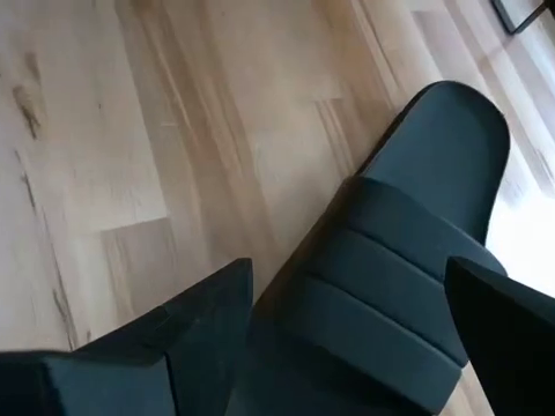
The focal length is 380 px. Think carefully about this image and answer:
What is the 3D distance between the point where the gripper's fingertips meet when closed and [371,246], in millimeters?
57

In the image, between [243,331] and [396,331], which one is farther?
[396,331]

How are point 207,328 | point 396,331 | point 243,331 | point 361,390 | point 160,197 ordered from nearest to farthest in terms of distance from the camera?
1. point 207,328
2. point 243,331
3. point 396,331
4. point 361,390
5. point 160,197

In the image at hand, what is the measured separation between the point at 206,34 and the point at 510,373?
0.815 ft

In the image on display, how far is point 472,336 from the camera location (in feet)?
0.282

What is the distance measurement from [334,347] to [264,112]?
0.490 ft

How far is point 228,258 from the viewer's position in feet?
0.664

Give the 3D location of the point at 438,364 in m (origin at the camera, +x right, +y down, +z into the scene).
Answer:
(0.069, 0.068, 0.154)

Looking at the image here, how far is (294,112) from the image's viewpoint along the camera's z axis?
243 mm

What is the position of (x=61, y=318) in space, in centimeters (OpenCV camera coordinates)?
(-9.5, 4.9, 17.7)

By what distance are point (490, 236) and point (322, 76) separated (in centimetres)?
16.2

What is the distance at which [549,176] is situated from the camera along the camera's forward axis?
0.917 feet

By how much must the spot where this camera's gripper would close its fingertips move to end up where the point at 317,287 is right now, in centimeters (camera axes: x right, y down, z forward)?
(-0.5, 1.5, 4.9)

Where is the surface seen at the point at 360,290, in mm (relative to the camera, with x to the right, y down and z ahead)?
(35, 35, 156)

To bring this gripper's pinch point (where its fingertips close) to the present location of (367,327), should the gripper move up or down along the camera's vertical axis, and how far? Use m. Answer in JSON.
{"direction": "down", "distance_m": 0.031}

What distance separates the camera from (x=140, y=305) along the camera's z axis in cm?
18.5

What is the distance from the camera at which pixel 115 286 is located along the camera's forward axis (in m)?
0.186

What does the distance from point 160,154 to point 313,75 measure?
4.62 inches

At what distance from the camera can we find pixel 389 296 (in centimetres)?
15.6

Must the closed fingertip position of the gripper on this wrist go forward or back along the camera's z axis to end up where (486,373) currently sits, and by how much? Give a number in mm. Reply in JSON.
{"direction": "back", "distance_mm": 26}

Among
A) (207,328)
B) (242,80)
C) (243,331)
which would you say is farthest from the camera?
(242,80)

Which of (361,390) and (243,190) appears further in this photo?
(243,190)

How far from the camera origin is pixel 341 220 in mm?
169

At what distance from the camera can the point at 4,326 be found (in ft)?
0.562

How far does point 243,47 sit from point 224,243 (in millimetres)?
134

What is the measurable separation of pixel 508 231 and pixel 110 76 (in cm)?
27.7

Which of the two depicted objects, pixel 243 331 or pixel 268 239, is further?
pixel 268 239
